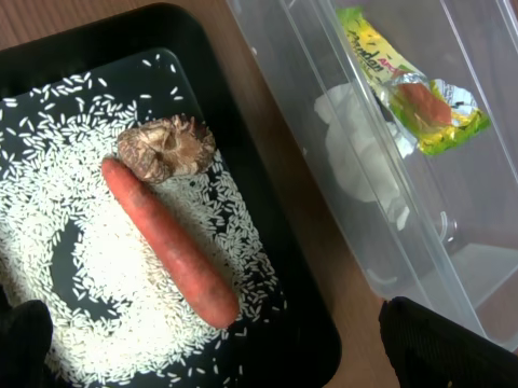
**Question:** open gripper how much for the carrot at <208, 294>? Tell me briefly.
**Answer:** Close to 23 millimetres.

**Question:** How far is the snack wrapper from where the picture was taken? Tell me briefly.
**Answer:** Maybe 230 millimetres.

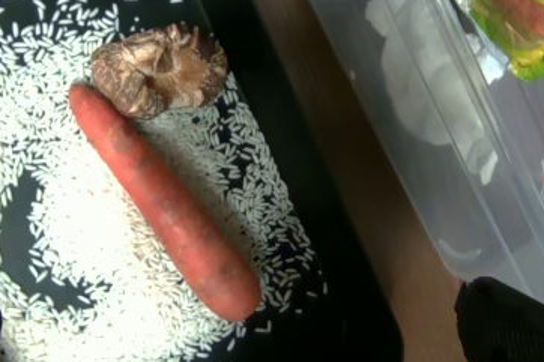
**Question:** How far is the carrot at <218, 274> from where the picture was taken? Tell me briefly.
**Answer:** Maybe 224 millimetres.

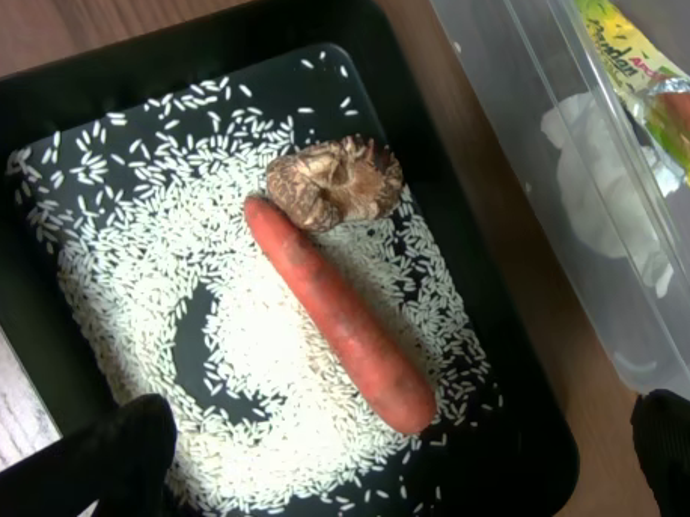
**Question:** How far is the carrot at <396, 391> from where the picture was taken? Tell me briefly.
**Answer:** Maybe 224 millimetres.

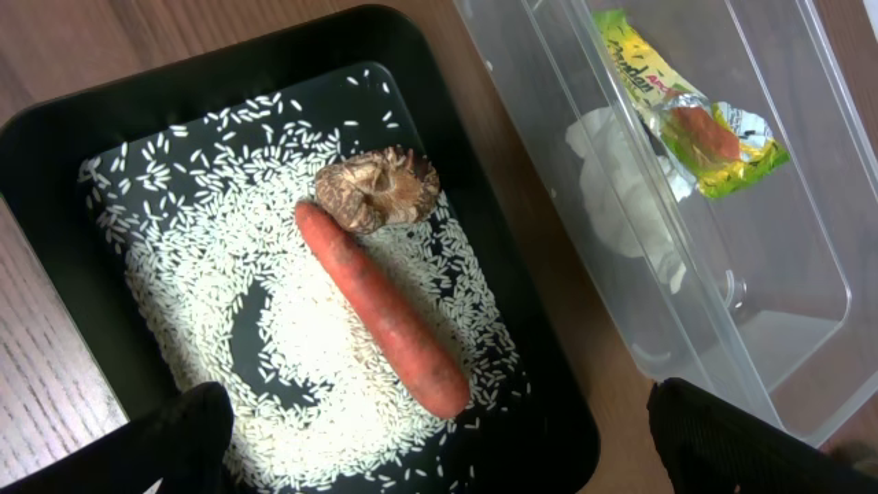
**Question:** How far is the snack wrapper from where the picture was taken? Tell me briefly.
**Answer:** Maybe 230 millimetres.

